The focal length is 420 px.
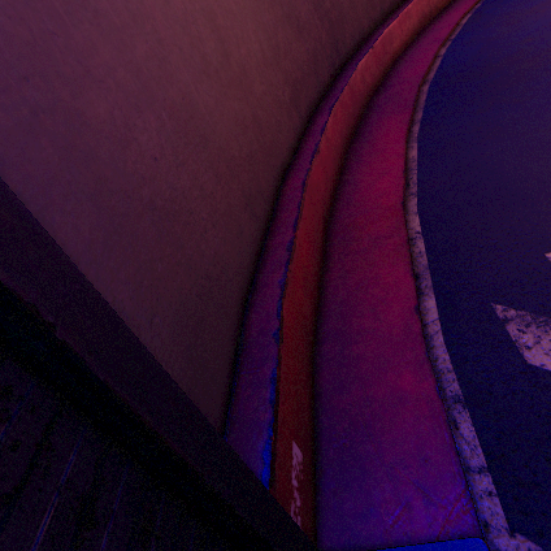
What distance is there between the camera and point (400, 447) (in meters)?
4.85

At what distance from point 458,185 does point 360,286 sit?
3.41 m

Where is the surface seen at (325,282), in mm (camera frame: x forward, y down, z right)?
(7783, 143, 924)

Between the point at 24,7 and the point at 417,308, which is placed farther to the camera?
the point at 417,308

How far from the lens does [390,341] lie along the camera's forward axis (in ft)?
20.1

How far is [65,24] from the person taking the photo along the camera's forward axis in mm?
3765

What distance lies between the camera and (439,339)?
19.6ft

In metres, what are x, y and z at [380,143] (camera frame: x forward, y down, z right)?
(11.52, -3.59, 2.84)

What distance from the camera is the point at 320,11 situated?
12757mm

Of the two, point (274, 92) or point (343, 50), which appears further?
point (343, 50)

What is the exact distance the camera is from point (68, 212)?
10.2 ft

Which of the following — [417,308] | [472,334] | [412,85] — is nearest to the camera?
[472,334]

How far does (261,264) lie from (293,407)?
2.52 meters

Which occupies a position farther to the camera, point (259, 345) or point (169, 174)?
point (259, 345)

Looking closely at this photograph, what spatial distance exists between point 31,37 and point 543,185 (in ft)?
26.5

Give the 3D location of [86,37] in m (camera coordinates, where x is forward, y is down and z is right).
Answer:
(4.02, -2.29, -1.83)

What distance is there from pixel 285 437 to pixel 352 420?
1.32 meters

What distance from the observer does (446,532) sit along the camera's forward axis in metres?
4.04

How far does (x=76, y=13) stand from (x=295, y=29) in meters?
8.49

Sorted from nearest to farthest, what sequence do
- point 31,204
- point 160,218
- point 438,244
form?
point 31,204
point 160,218
point 438,244

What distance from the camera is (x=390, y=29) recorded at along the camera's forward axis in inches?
648

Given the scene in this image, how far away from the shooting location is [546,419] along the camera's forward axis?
15.2 ft

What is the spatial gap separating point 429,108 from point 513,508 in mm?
11126
